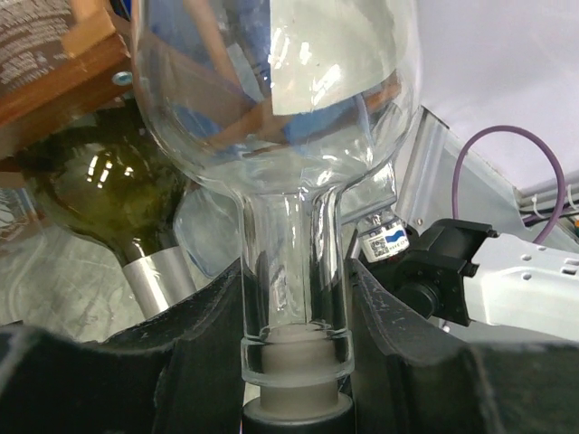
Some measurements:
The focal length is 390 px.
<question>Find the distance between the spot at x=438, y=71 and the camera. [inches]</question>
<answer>About 19.8 in</answer>
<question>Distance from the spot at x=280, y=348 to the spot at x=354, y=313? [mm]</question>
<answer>About 23 mm</answer>
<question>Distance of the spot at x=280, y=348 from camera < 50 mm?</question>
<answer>No</answer>
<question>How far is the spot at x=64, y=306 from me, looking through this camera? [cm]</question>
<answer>About 30.7 cm</answer>
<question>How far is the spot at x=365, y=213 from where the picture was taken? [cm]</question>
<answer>About 26.4 cm</answer>
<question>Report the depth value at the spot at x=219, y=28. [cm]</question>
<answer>About 10.7 cm</answer>
